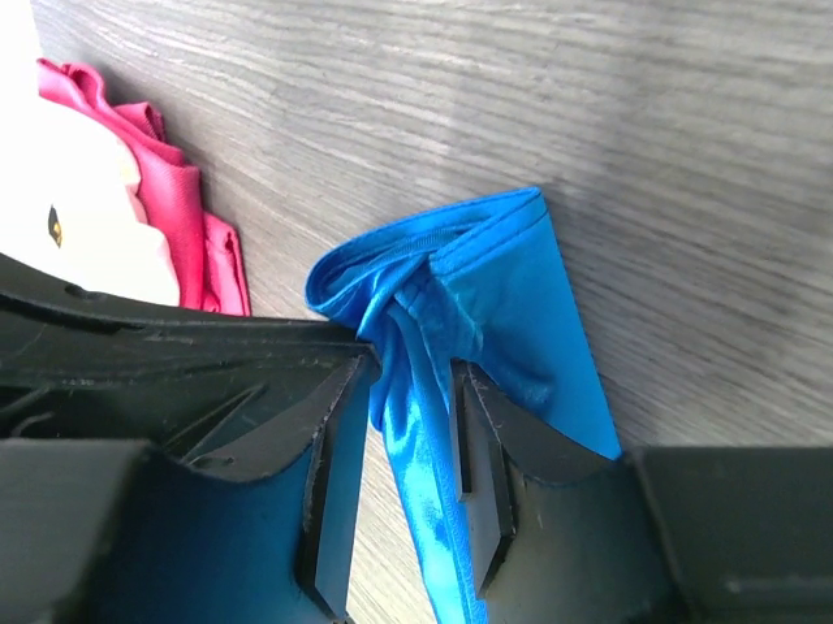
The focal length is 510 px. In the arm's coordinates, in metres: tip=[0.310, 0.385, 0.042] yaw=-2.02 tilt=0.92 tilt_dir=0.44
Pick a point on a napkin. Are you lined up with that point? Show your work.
Napkin: pixel (500, 293)
Going straight down, the gripper lands at: (410, 372)
Gap right in the image ≈ 0.026 m
Gap up in the image ≈ 0.029 m
Image right, in the arm's axes = (cos(yaw), sin(yaw)) = (cos(-2.02), sin(-2.02)) = (-0.434, -0.901)
Image up, in the arm's axes = (-sin(yaw), cos(yaw)) = (0.901, -0.434)
Move = gap right × image right + gap up × image up = 0.026 × (-0.434, -0.901) + 0.029 × (0.901, -0.434) = (0.015, -0.036) m
Target = tip + move = (0.310, 0.385) + (0.015, -0.036) = (0.325, 0.349) m
Distance to move = √(0.015² + (-0.036)²) = 0.039 m
Lined up (within 0.02 m)? 0.039 ≥ 0.02, so no
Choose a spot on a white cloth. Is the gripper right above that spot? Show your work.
White cloth: pixel (73, 182)
Going straight down, the gripper lands at: (410, 372)
Gap right in the image ≈ -0.258 m
Gap up in the image ≈ 0.036 m
Image right, in the arm's axes = (cos(yaw), sin(yaw)) = (cos(-2.02), sin(-2.02)) = (-0.434, -0.901)
Image up, in the arm's axes = (-sin(yaw), cos(yaw)) = (0.901, -0.434)
Move = gap right × image right + gap up × image up = -0.258 × (-0.434, -0.901) + 0.036 × (0.901, -0.434) = (0.144, 0.217) m
Target = tip + move = (0.310, 0.385) + (0.144, 0.217) = (0.454, 0.602) m
Distance to move = √(0.144² + 0.217²) = 0.260 m
Lined up (within 0.02 m)? 0.260 ≥ 0.02, so no
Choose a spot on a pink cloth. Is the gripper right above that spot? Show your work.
Pink cloth: pixel (176, 195)
Going straight down, the gripper lands at: (410, 372)
Gap right in the image ≈ -0.173 m
Gap up in the image ≈ 0.034 m
Image right, in the arm's axes = (cos(yaw), sin(yaw)) = (cos(-2.02), sin(-2.02)) = (-0.434, -0.901)
Image up, in the arm's axes = (-sin(yaw), cos(yaw)) = (0.901, -0.434)
Move = gap right × image right + gap up × image up = -0.173 × (-0.434, -0.901) + 0.034 × (0.901, -0.434) = (0.106, 0.141) m
Target = tip + move = (0.310, 0.385) + (0.106, 0.141) = (0.416, 0.526) m
Distance to move = √(0.106² + 0.141²) = 0.176 m
Lined up (within 0.02 m)? 0.176 ≥ 0.02, so no
